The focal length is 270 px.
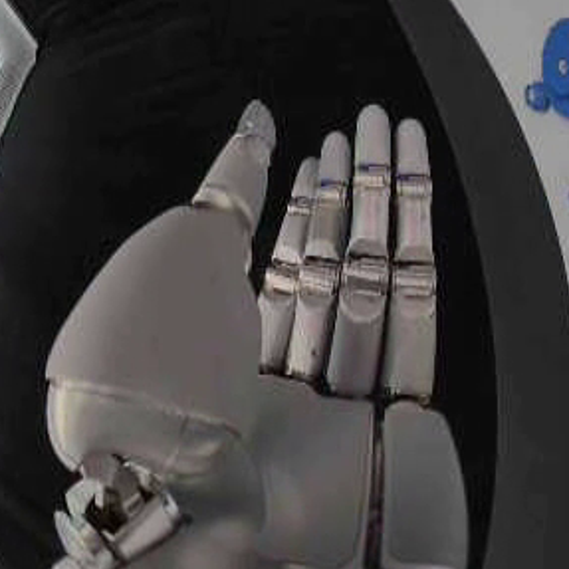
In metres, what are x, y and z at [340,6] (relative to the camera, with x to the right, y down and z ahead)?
(0.257, -0.819, 0.784)

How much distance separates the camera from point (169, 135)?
2.328 feet

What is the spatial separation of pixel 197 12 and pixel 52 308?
3.530ft

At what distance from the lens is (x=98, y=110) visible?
2.446ft

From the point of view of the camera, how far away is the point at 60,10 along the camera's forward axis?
0.793 metres

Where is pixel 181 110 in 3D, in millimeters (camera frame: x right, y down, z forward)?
(-321, -442, 725)

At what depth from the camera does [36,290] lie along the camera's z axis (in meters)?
0.621

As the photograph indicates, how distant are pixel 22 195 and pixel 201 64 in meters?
0.834

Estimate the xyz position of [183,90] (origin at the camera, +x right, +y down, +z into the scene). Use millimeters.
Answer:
(-327, -516, 742)

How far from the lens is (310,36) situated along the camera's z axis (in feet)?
2.488

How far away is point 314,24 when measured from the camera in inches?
30.26

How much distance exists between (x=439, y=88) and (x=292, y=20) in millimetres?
720

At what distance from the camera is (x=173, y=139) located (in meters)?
0.706

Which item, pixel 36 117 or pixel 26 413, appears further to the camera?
pixel 36 117

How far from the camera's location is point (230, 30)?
78.6 cm

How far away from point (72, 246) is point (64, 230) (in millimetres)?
70

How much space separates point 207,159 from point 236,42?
1.387 ft

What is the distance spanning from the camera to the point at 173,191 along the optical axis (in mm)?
673

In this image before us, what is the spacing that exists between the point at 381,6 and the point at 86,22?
1.540 meters

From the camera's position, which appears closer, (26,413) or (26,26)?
(26,413)
